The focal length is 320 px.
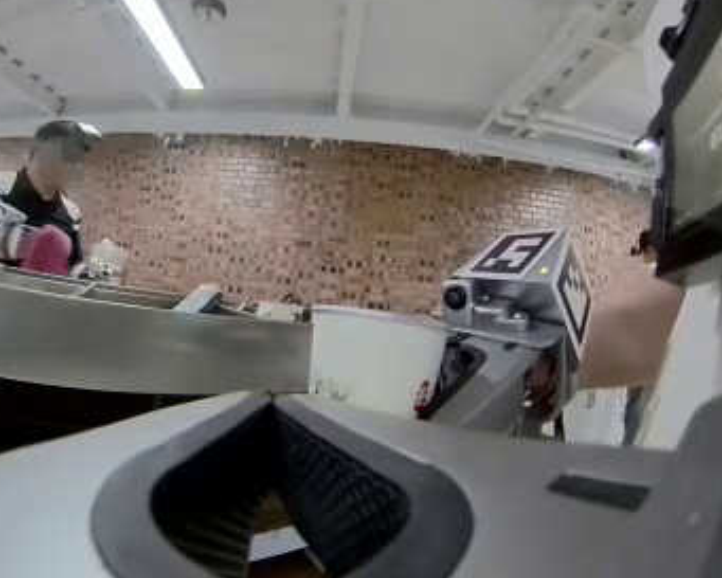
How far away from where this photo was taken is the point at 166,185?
2.066 m

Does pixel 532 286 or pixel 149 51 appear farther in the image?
pixel 149 51

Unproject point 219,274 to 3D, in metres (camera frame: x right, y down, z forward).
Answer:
(-0.998, -0.089, 2.134)

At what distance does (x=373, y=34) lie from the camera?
1.632m

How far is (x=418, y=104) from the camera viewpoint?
2.343m

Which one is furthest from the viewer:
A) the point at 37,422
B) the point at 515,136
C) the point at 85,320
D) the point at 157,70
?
the point at 515,136

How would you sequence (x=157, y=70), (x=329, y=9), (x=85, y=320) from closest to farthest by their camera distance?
(x=85, y=320)
(x=329, y=9)
(x=157, y=70)

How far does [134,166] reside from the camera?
2009 mm

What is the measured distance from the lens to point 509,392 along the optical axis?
0.167 metres

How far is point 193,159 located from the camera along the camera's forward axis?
211.9 centimetres

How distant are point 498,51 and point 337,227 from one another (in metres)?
1.590

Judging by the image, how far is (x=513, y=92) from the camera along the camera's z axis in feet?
5.963

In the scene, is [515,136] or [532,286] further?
[515,136]

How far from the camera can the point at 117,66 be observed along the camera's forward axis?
1.608 metres

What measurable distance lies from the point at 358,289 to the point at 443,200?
92.6cm

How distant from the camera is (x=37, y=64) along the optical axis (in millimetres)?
1314

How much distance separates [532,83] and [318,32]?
1.341 m

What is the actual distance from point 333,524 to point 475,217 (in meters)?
2.611

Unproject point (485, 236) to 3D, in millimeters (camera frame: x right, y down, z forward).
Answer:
(951, -375, 2479)

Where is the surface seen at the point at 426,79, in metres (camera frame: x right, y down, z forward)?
(0.545, -1.430, 2.044)

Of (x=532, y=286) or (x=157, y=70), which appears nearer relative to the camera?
(x=532, y=286)

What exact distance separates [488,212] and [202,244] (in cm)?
217.7

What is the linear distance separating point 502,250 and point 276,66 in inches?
91.49
